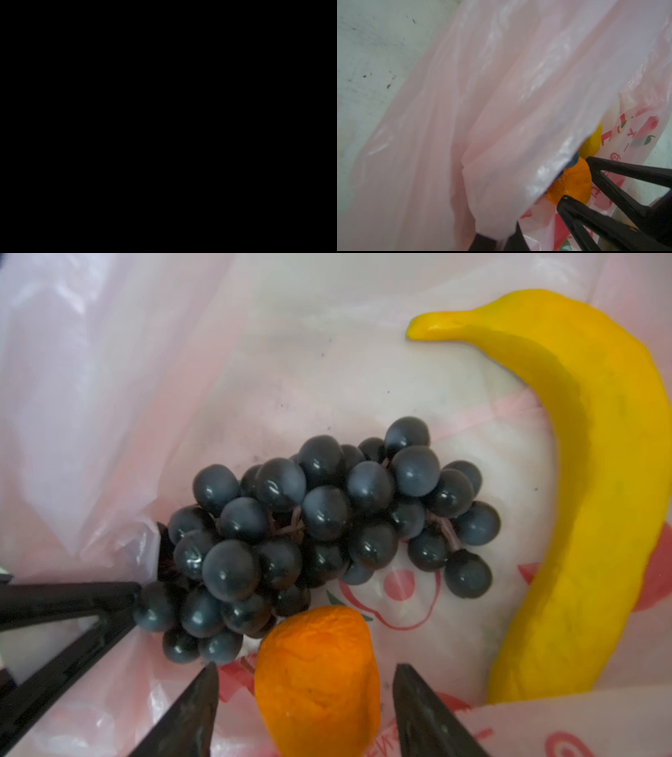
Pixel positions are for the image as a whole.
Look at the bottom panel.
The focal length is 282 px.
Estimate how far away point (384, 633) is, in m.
0.132
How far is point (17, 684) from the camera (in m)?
0.091
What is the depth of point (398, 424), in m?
0.121
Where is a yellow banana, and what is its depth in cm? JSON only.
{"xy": [591, 497], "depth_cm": 10.2}
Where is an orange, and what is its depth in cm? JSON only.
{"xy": [317, 672], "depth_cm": 8.7}
